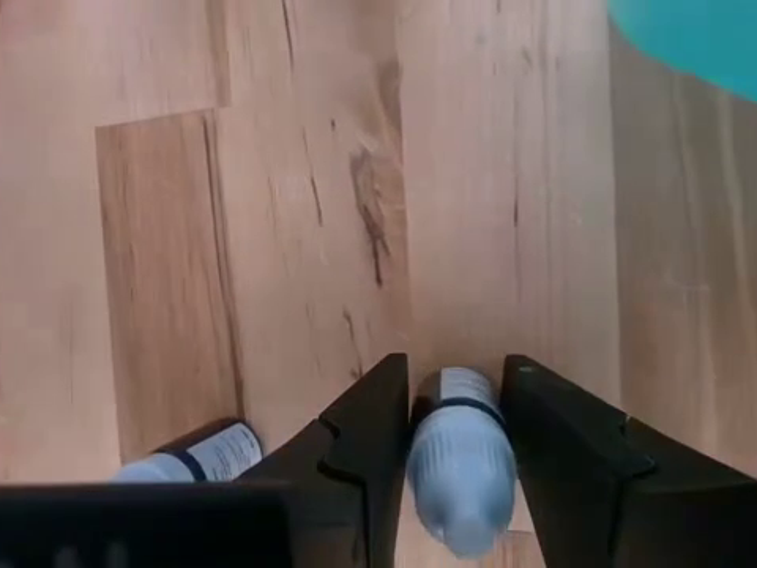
The small bottle at (459, 467) is how far from the camera?
Options: 11cm | 5cm | 8cm | 15cm
8cm
